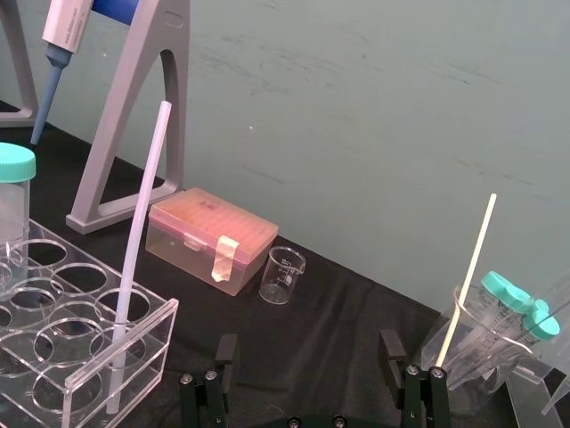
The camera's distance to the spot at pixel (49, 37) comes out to 32.4cm.
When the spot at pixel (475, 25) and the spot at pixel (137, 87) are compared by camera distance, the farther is the spot at pixel (475, 25).
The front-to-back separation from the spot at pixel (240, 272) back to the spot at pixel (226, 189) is 48.7cm.
